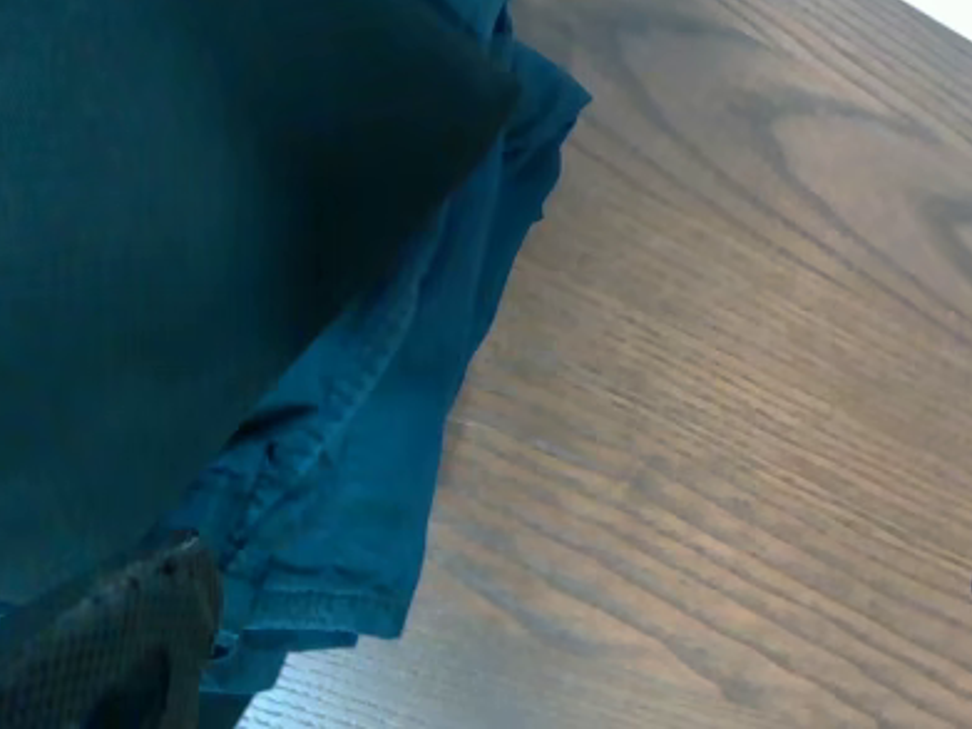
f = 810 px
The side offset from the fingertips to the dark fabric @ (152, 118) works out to 10.1 centimetres to the left.
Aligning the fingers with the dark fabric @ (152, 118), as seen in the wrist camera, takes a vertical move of 2.6 centimetres up.
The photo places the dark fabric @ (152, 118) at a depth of 18.2 centimetres.
